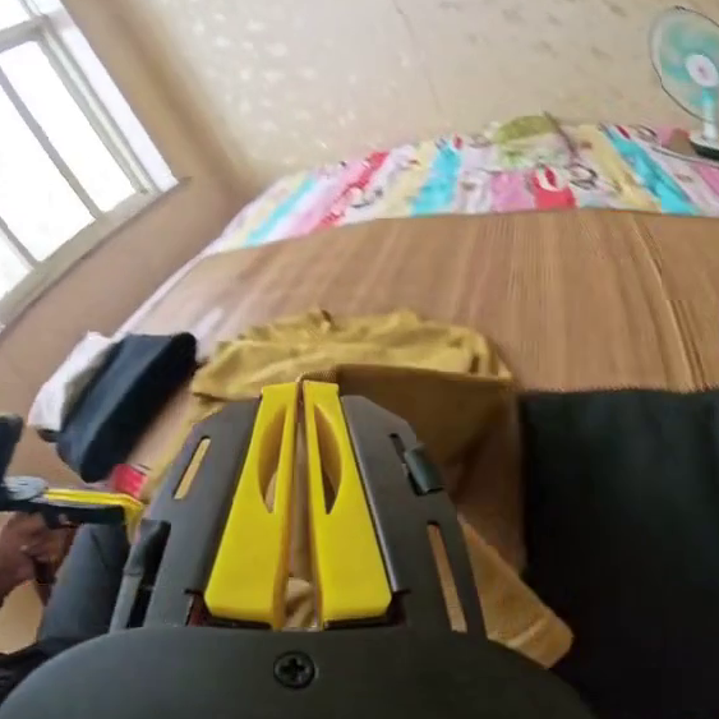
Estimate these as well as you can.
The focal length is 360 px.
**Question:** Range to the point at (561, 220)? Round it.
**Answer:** 0.8 m

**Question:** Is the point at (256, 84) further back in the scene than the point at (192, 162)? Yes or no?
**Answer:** no

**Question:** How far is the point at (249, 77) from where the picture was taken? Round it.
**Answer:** 1.6 m

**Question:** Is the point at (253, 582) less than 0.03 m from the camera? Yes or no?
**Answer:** no

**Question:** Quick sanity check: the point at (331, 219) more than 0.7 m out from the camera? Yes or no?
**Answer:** yes

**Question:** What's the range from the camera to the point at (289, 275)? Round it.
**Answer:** 1.0 m

